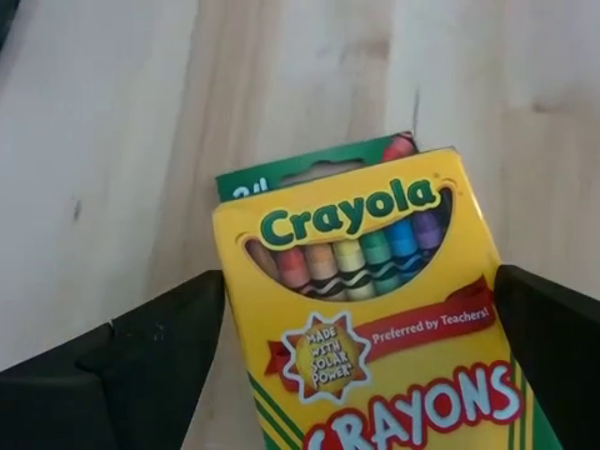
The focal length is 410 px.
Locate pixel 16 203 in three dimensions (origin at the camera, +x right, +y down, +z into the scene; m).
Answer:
(-0.091, -0.007, 0.138)

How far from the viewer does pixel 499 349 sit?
0.324ft

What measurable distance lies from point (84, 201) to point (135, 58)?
0.179ft

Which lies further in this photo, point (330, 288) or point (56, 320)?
point (56, 320)

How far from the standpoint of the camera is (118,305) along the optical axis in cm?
12.8

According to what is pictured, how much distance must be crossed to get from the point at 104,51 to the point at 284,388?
13.1 centimetres

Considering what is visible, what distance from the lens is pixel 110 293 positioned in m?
0.129

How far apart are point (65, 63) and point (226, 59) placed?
0.187ft

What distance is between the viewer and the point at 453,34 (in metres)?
0.146

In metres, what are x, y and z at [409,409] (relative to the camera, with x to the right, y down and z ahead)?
(0.027, 0.046, 0.099)

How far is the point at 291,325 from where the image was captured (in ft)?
0.336

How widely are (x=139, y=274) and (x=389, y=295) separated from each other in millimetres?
77

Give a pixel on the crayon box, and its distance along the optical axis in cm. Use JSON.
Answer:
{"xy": [364, 311], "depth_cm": 10.3}

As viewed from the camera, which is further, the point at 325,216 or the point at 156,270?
the point at 156,270

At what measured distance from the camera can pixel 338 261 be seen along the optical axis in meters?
0.105

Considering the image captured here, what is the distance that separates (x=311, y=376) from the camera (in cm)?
10.1

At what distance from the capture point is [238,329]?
104 millimetres

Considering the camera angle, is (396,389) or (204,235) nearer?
(396,389)
